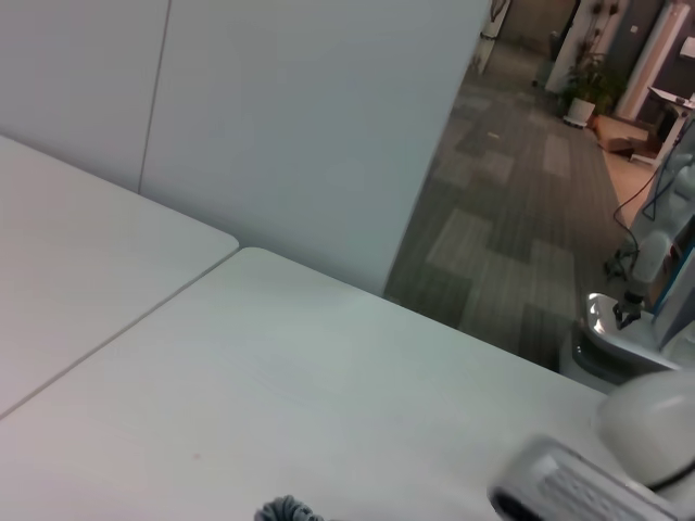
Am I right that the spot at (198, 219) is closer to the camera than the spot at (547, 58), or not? yes
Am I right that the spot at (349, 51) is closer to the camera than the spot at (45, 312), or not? no
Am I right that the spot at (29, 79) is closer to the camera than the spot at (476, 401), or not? no
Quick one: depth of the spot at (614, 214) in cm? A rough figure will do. 423cm
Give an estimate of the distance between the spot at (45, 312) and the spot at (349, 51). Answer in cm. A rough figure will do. 46cm
